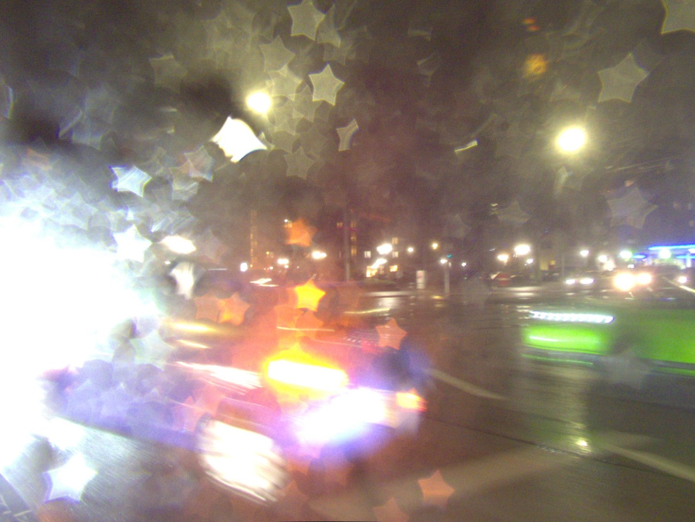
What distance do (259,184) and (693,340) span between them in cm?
3019

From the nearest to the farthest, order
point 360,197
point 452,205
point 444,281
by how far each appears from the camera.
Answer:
point 444,281 < point 452,205 < point 360,197

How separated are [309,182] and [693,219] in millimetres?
63194

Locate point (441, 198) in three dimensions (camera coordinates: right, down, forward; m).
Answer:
(13.95, -8.95, 64.57)

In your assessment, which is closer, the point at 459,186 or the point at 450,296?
the point at 450,296

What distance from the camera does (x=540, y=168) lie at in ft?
150

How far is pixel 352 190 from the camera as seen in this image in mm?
69127

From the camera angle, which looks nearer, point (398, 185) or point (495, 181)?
point (495, 181)

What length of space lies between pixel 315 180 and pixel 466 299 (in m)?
46.5

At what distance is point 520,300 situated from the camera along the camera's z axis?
20171 mm

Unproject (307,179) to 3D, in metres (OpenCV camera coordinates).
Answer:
(-6.38, -12.78, 69.41)

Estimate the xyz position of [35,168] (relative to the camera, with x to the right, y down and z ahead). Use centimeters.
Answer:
(-2113, -607, 2859)

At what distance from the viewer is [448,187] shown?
232ft

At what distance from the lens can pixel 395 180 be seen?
249ft

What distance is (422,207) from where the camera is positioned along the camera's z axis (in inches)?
2753

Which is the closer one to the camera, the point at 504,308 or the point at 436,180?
the point at 504,308

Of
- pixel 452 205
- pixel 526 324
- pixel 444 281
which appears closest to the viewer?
pixel 526 324

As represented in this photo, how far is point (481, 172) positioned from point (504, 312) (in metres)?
45.2

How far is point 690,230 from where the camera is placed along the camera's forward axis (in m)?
72.7

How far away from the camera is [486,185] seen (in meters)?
57.0

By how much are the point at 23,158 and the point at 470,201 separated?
172 ft

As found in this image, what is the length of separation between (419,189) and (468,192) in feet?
36.7

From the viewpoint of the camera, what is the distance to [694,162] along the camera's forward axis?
4203 cm
